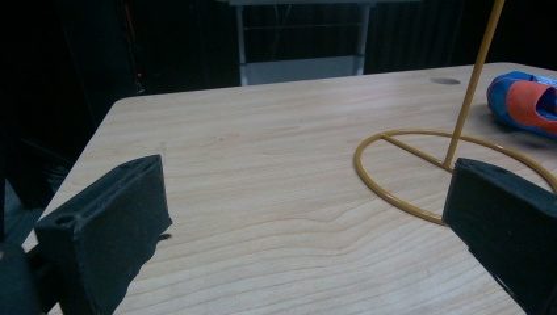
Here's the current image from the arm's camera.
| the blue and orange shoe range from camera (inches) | 11.0 |
